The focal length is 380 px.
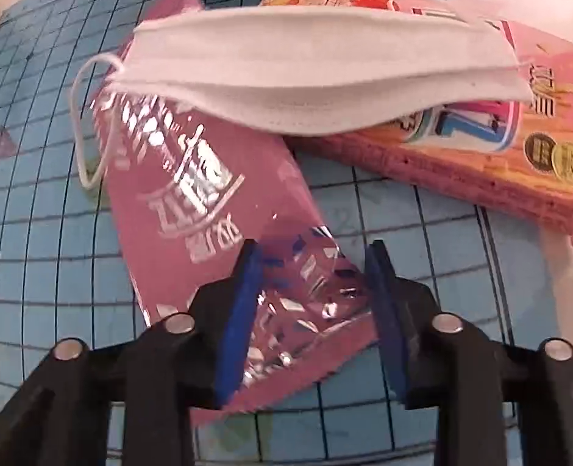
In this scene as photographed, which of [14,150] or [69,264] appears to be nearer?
[69,264]

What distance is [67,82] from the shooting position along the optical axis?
0.580 ft

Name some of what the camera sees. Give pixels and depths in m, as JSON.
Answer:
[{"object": "blue grid mat", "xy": [8, 164], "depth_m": 0.165}, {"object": "pink snack box", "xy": [544, 152], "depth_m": 0.107}, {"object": "purple foil wrapper", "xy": [215, 213], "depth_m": 0.121}, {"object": "white face mask", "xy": [313, 66], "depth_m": 0.110}]

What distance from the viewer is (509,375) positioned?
68mm

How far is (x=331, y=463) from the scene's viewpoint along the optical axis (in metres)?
0.11

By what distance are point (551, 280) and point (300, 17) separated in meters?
0.14

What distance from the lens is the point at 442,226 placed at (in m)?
0.13

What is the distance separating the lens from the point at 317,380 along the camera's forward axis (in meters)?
0.12

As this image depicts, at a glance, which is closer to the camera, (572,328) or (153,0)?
(572,328)

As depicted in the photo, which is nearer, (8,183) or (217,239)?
(217,239)

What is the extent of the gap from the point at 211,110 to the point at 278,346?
0.246 ft

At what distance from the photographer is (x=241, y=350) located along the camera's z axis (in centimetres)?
8.9

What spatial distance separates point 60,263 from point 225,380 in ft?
0.36

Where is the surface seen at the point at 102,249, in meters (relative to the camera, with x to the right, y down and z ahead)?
(-0.076, 0.009, 0.143)

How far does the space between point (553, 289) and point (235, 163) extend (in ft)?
0.41

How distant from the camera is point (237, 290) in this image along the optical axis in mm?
94

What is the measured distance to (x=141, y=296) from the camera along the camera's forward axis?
12.8 cm

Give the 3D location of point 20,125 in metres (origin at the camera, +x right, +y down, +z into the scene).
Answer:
(-0.156, -0.053, 0.172)
